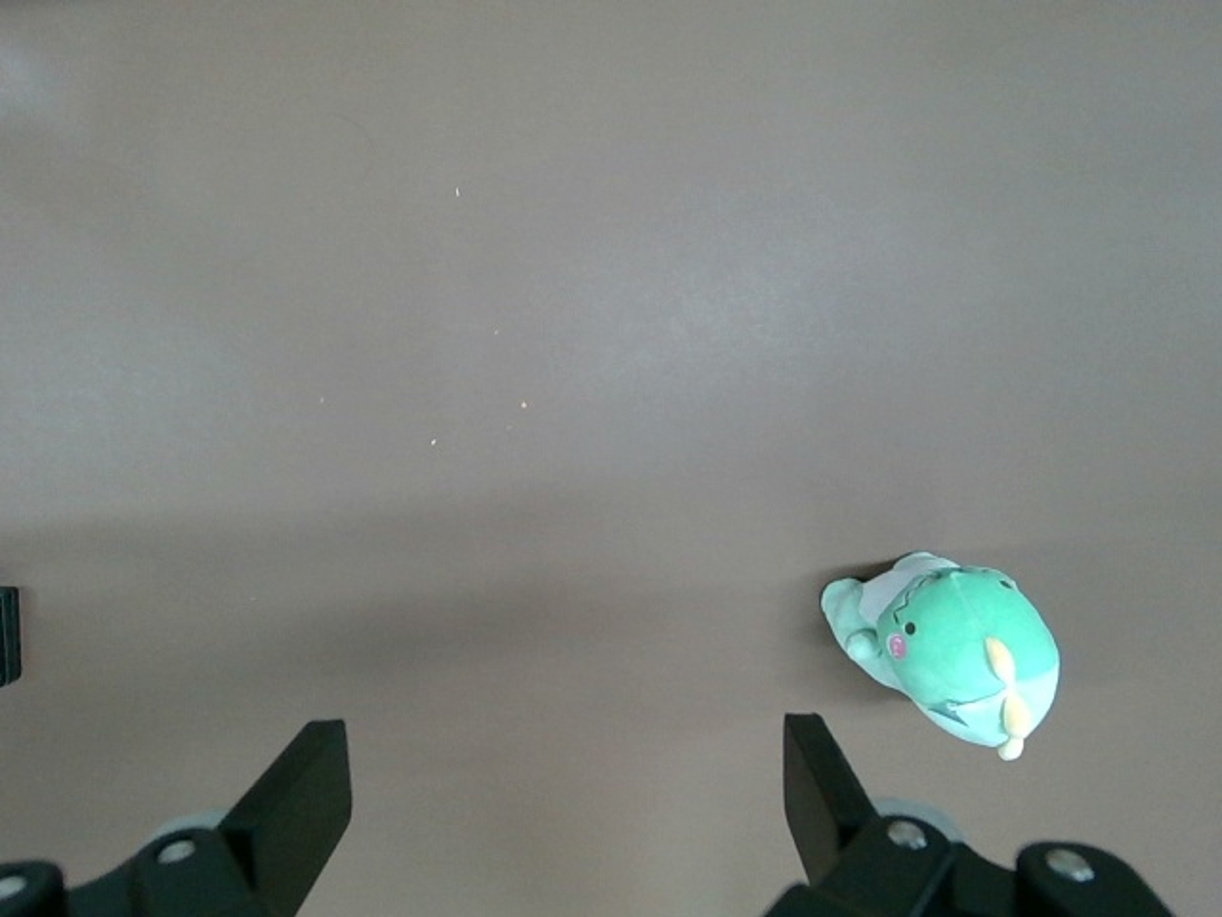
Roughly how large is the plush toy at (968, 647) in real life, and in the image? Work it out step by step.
Real size ≈ 14.5 cm
Opposite edges: (875, 579), (1049, 706)
Apparent size = √((1049 - 875)² + (706 - 579)²) = 215 px
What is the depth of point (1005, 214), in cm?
59.1
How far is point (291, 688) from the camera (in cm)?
63.1
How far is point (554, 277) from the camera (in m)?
0.60
